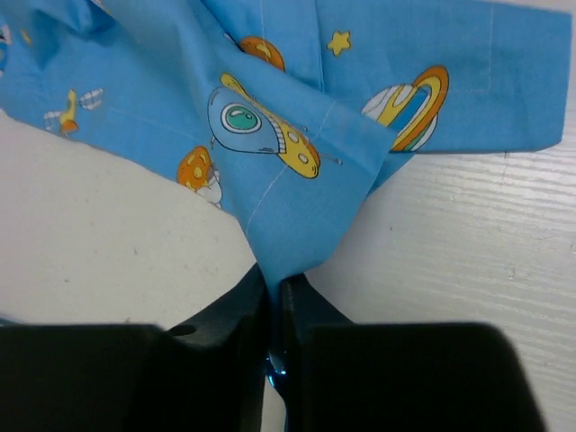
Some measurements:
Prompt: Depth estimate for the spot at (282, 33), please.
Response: 0.190 m

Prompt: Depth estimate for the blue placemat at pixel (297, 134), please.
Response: 0.158 m

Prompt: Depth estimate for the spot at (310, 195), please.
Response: 0.138 m

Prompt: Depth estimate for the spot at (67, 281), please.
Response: 0.266 m

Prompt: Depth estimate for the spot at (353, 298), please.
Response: 0.178 m

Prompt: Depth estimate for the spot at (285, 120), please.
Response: 0.170 m

